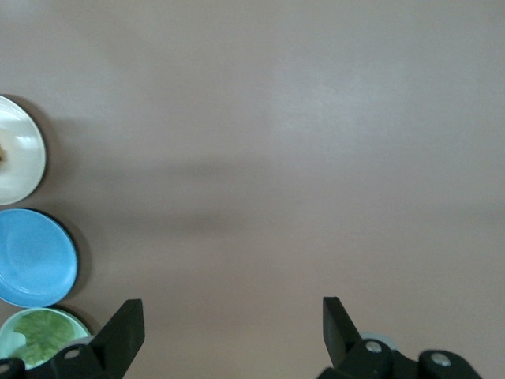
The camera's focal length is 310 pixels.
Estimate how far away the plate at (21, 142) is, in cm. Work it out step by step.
Real size ≈ 16.0 cm
Edges: (23, 110), (23, 198)
Size in the image = 198 − 110 = 88 px
Distance = focal length × real size ÷ size in the image = 310 × 16.0 ÷ 88 = 56.4 cm
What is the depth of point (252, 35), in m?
0.503
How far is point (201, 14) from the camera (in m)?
0.502
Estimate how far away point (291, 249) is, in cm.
56.6
